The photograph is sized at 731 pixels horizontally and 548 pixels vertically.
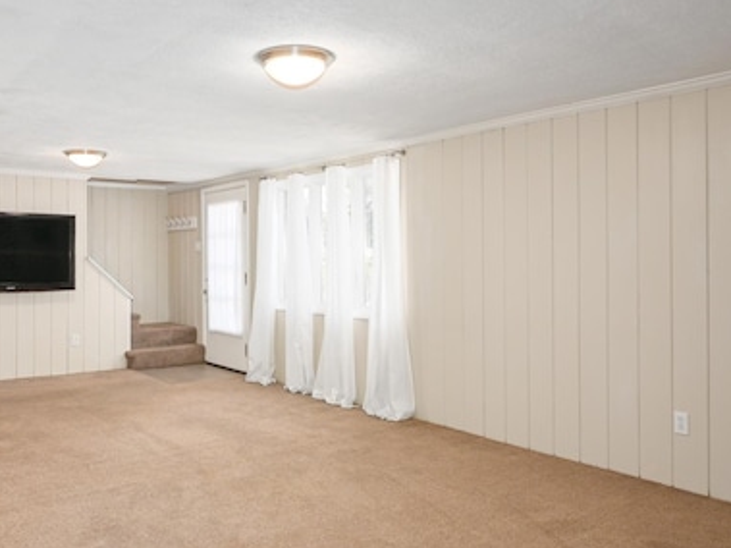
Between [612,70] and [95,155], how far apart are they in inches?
169

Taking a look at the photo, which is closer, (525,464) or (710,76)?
(710,76)

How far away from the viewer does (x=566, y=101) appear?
14.6 ft

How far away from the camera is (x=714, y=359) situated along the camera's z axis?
406 centimetres

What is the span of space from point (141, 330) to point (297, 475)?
4806 millimetres

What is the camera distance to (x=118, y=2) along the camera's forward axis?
99.4 inches

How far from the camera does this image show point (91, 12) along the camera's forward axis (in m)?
2.61

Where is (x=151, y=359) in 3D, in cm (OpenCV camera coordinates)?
(-259, 103, 801)

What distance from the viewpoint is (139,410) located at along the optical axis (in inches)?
231

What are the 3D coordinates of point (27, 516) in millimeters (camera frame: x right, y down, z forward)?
(-1782, 1277, 3449)

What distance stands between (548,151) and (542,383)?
1.58 m

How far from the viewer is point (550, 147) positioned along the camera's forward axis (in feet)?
15.6

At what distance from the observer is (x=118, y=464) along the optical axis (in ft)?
14.3

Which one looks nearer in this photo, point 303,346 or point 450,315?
point 450,315

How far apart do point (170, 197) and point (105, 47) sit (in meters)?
6.41

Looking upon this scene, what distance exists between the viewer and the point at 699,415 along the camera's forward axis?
4131 millimetres

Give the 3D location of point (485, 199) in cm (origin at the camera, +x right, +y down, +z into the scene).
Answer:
(87, -55, 516)

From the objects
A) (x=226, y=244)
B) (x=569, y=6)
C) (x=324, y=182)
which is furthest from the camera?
(x=226, y=244)

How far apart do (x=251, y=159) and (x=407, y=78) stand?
119 inches

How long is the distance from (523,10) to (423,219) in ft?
9.50

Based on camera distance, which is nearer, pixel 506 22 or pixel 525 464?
pixel 506 22

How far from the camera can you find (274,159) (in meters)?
6.51

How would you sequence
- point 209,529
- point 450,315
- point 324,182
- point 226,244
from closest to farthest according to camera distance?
point 209,529 → point 450,315 → point 324,182 → point 226,244
